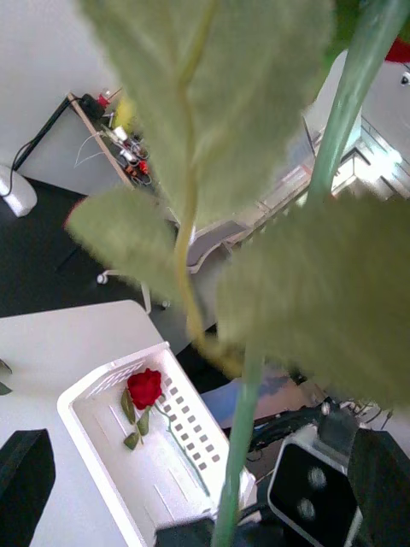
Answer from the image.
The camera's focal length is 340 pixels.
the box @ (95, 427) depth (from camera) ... 635 mm
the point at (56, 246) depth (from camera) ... 2141 mm
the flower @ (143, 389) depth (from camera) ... 727 mm
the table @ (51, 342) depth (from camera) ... 702 mm
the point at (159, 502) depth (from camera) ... 641 mm
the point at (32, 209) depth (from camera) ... 2190 mm
